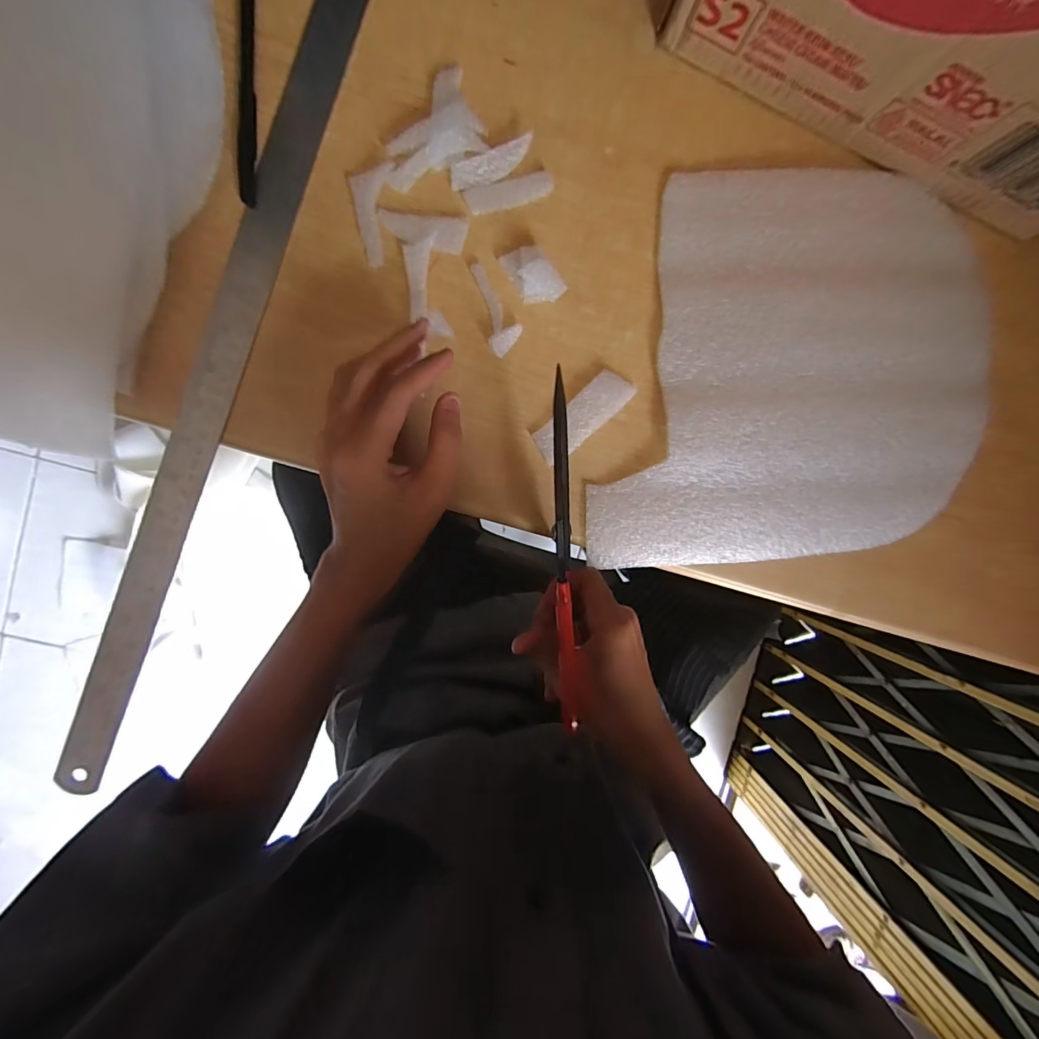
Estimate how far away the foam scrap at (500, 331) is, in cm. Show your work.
Opposite edges: (477, 261), (501, 358)
True span ≈ 6.7 cm
Span in pixels = √((501 − 477)² + (358 − 261)²) = 100 px
Focal length ≈ 450 px
Depth = focal length × true span ÷ span in pixels = 450 × 6.7 ÷ 100 = 30.1 cm
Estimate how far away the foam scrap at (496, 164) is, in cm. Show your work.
Opposite edges: (450, 180), (529, 147)
True span ≈ 5.5 cm
Span in pixels = √((529 − 450)² + (180 − 147)²) = 86 px
Depth = focal length × true span ÷ span in pixels = 450 × 5.5 ÷ 86 = 28.8 cm
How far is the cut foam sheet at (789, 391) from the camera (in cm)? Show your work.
Opposite edges: (589, 486), (957, 486)
True span ≈ 25.8 cm
Span in pixels = 957 − 589 = 368 px
Depth = focal length × true span ÷ span in pixels = 450 × 25.8 ÷ 368 = 31.5 cm
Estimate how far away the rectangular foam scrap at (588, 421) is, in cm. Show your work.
Opposite edges: (541, 454), (624, 378)
True span ≈ 7.8 cm
Span in pixels = √((624 − 541)² + (454 − 378)²) = 113 px
Depth = focal length × true span ÷ span in pixels = 450 × 7.8 ÷ 113 = 31.1 cm
